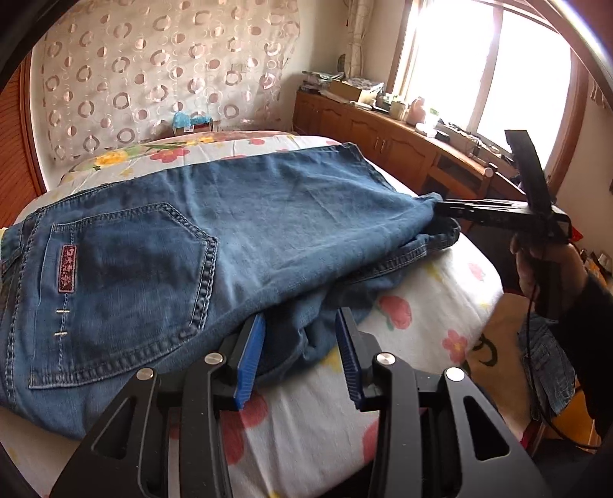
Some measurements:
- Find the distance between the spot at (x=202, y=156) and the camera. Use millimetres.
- Around 336 millimetres.
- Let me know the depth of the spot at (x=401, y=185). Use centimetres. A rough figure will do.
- The spot at (x=401, y=185) sits about 38 centimetres away.
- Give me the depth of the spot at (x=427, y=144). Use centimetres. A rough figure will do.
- I'd estimate 108 centimetres.
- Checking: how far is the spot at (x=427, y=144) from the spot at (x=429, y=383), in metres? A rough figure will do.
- Somewhere around 1.39 metres.
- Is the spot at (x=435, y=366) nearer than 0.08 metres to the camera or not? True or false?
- false
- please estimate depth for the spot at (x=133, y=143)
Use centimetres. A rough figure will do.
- About 141 centimetres.
